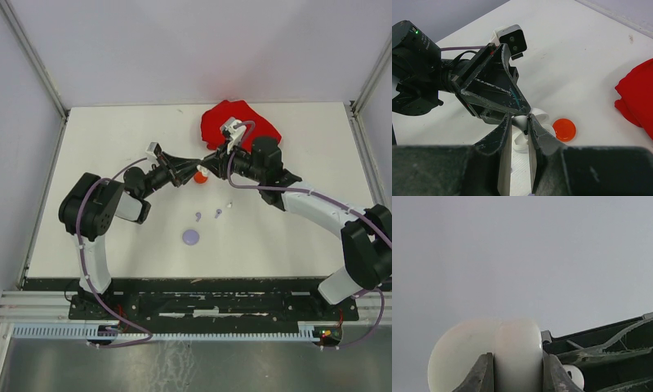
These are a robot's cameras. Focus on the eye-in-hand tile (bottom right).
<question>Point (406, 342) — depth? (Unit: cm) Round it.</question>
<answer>78 centimetres</answer>
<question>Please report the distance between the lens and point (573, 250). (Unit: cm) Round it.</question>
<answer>81 centimetres</answer>
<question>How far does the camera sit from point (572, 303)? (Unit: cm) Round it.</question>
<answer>84 centimetres</answer>
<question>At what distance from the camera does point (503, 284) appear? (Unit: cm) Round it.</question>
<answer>79 centimetres</answer>
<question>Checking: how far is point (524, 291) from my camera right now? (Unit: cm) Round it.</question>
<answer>81 centimetres</answer>
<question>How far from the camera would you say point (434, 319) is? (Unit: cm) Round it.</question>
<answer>78 centimetres</answer>
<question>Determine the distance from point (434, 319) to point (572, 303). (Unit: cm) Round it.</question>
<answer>32 centimetres</answer>
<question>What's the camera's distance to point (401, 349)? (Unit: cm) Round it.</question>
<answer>78 centimetres</answer>
